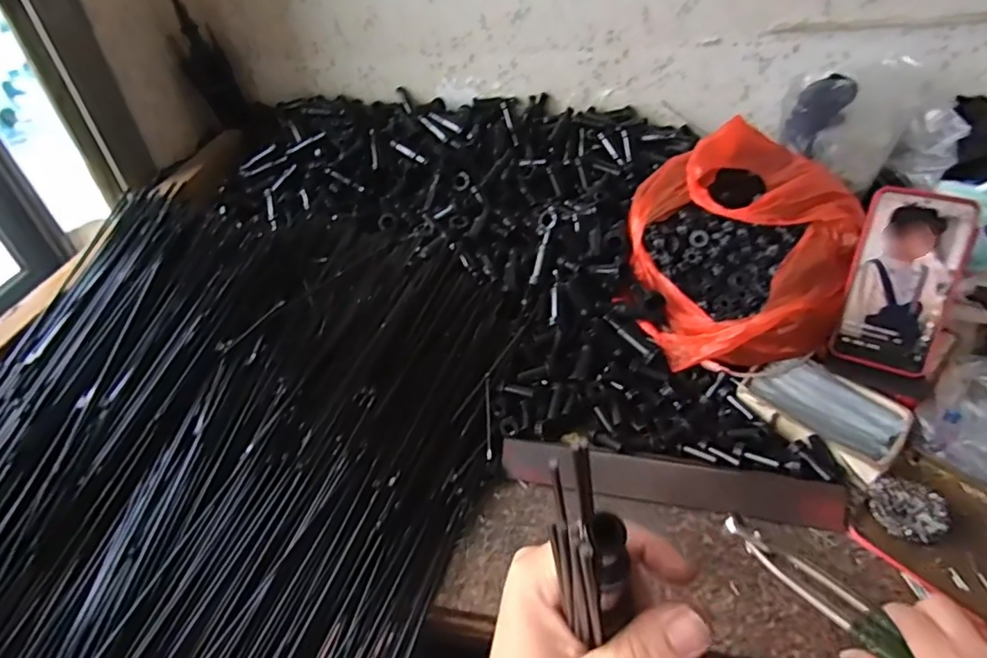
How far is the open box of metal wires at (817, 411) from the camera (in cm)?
52.3
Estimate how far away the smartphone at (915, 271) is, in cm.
50.7
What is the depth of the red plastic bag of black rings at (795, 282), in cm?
58.1
